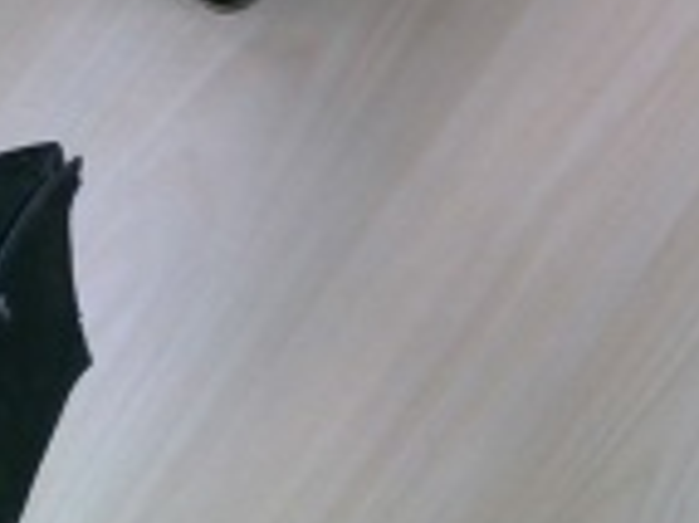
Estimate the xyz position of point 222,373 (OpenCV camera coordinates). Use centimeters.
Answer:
(-4.3, 3.7, 35.8)

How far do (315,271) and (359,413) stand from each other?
49mm

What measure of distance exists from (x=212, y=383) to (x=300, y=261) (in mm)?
50

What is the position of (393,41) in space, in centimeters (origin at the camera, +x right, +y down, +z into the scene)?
(1.5, -7.5, 35.5)

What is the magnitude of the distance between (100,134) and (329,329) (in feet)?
0.33

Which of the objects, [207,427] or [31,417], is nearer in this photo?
[31,417]

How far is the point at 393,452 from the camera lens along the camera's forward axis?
36.0 cm

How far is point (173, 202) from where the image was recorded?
356 millimetres

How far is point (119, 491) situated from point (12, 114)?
0.13 metres

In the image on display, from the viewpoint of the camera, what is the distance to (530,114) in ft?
1.17

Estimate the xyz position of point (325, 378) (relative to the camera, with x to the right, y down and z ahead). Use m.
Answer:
(-0.009, 0.038, 0.359)

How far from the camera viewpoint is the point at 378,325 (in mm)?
359

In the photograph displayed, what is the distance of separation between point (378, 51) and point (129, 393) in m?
0.14

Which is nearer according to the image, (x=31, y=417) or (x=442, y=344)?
(x=31, y=417)

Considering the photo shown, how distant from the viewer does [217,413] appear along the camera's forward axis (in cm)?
35.8

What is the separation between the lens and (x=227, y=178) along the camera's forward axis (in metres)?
0.36

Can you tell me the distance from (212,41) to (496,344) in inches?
5.48

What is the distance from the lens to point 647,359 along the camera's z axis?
1.180ft

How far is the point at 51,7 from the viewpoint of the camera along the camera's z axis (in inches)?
13.86

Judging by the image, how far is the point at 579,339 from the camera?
360 millimetres
